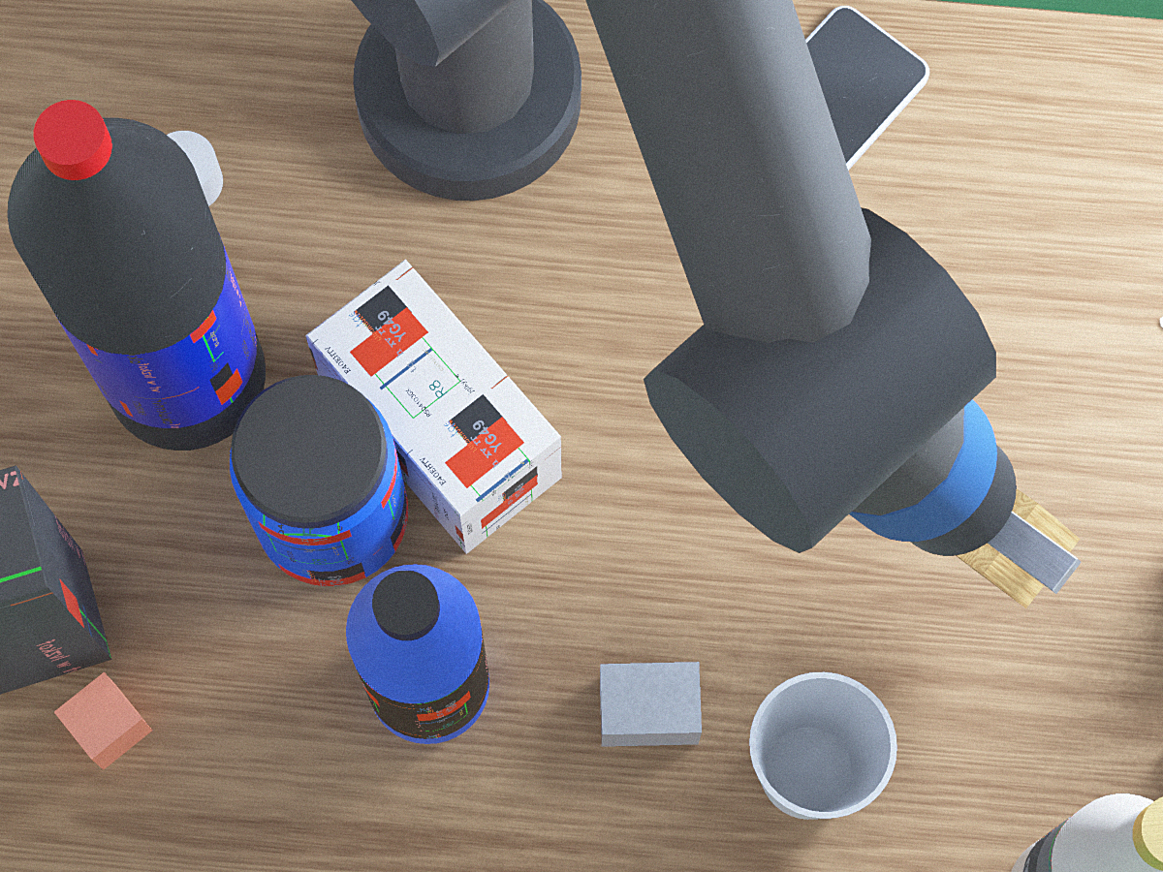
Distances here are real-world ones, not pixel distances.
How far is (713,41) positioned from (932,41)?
0.518m

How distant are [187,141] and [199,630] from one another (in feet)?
0.889

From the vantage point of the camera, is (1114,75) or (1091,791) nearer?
(1091,791)

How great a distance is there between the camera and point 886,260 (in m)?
0.913

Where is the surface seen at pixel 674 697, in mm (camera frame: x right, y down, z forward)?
(47, 133, 1194)

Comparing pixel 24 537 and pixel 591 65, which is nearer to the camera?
pixel 24 537

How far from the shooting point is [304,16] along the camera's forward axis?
1.348 m

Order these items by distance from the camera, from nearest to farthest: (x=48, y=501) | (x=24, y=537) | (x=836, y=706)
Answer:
1. (x=24, y=537)
2. (x=836, y=706)
3. (x=48, y=501)

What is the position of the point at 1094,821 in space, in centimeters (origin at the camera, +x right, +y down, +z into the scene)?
(23.1, 17.3, 105.3)

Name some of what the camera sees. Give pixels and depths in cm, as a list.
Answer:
- cup [822,746]: 121.7 cm
- box [441,405]: 119.7 cm

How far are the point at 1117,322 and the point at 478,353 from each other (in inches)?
14.20

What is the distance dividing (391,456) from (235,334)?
0.104 m

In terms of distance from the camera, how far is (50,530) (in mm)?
1151

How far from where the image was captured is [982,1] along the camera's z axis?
1619mm

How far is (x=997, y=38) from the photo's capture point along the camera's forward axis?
1345 millimetres

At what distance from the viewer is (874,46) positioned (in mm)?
1334

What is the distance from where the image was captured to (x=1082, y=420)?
4.185ft

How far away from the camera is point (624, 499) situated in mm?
1261
